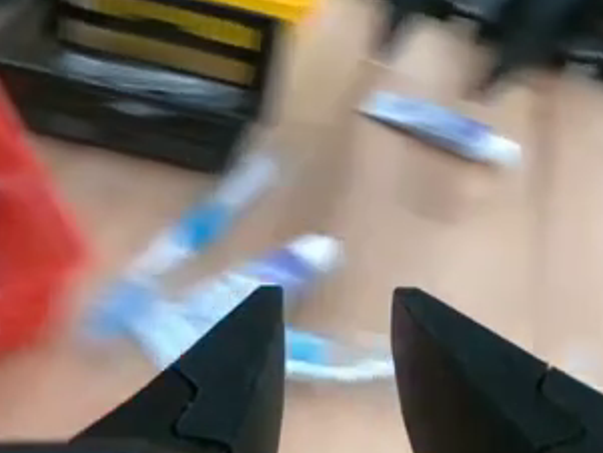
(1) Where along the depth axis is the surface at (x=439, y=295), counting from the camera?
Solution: 0.344 meters.
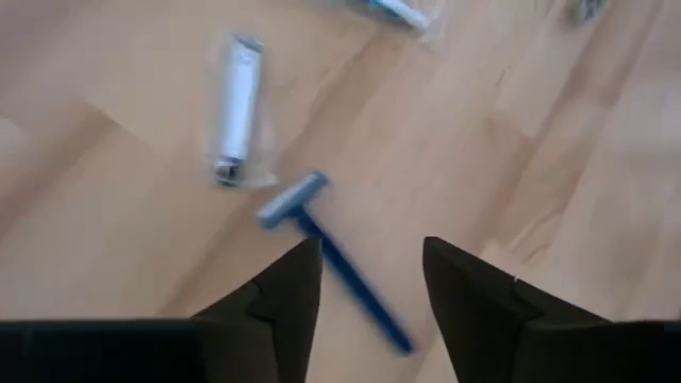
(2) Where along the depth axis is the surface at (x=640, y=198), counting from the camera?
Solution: 0.277 meters.
